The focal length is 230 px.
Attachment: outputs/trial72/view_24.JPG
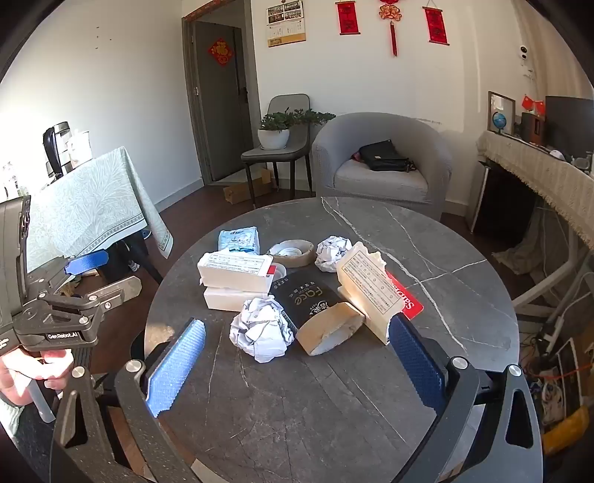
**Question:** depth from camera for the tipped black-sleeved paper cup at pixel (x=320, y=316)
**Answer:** The camera is separated from the tipped black-sleeved paper cup at pixel (x=320, y=316) by 7.3 inches.

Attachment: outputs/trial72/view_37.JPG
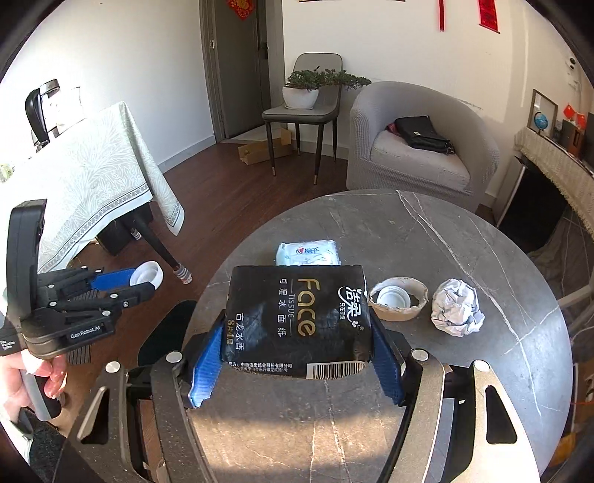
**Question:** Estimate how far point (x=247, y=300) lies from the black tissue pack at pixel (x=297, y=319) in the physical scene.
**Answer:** The straight-line distance between the black tissue pack at pixel (x=297, y=319) and point (x=247, y=300) is 1.0 inches.

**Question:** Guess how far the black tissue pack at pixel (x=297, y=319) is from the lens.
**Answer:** The black tissue pack at pixel (x=297, y=319) is at a depth of 3.8 inches.

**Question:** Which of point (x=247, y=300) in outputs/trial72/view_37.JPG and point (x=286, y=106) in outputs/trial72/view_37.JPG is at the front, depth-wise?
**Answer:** Depth-wise, of point (x=247, y=300) in outputs/trial72/view_37.JPG and point (x=286, y=106) in outputs/trial72/view_37.JPG, the nearer is point (x=247, y=300) in outputs/trial72/view_37.JPG.

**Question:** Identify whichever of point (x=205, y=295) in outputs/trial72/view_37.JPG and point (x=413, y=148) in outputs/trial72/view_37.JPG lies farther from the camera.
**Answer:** Of point (x=205, y=295) in outputs/trial72/view_37.JPG and point (x=413, y=148) in outputs/trial72/view_37.JPG, the more remote from the camera is point (x=413, y=148) in outputs/trial72/view_37.JPG.

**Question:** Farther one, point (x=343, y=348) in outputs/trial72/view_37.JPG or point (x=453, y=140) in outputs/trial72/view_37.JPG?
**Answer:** Ranking point (x=343, y=348) in outputs/trial72/view_37.JPG and point (x=453, y=140) in outputs/trial72/view_37.JPG by depth, the farther comes out as point (x=453, y=140) in outputs/trial72/view_37.JPG.

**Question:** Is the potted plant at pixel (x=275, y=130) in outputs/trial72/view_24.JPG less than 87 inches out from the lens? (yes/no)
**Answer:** Yes

